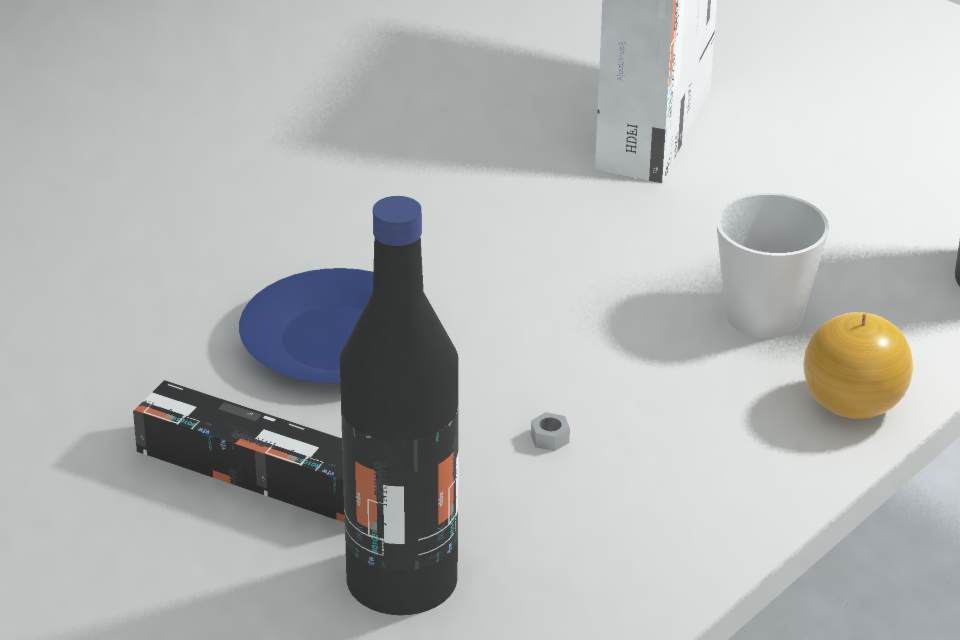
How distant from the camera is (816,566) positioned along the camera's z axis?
2.716 m

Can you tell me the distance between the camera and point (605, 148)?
2.092 metres

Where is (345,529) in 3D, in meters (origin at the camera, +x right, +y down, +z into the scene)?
(-0.090, 0.140, 1.656)

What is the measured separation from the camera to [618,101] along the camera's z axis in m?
2.061

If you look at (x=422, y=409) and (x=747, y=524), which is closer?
(x=422, y=409)

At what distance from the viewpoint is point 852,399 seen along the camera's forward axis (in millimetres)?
1798

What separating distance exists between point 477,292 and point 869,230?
33.5 centimetres

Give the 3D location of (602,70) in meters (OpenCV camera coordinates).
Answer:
(0.101, -0.206, 2.049)

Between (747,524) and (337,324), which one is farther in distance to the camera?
(337,324)

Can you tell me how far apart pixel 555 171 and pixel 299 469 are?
483mm

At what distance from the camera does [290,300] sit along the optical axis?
193.4 cm

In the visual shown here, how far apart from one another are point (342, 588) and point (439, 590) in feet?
0.227

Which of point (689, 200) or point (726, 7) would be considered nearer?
point (689, 200)

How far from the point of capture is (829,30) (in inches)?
90.85

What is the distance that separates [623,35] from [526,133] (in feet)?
0.553

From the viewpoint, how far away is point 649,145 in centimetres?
207.6

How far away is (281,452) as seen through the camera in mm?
1738
